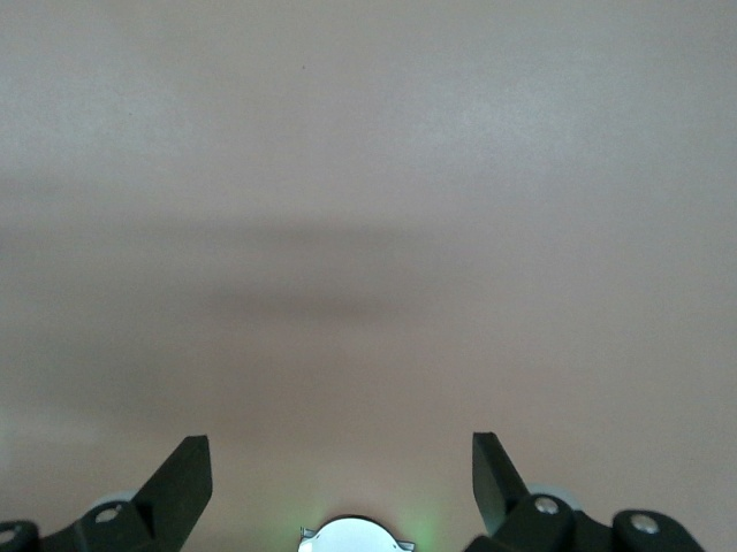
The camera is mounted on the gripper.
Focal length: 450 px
the spot at pixel x=124, y=531 camera range - 9.8 cm
the spot at pixel x=65, y=311 camera range - 68.4 cm
the spot at pixel x=27, y=38 camera depth - 59.6 cm
front-most of the spot at pixel x=666, y=160, the spot at pixel x=174, y=357 - The spot at pixel x=666, y=160
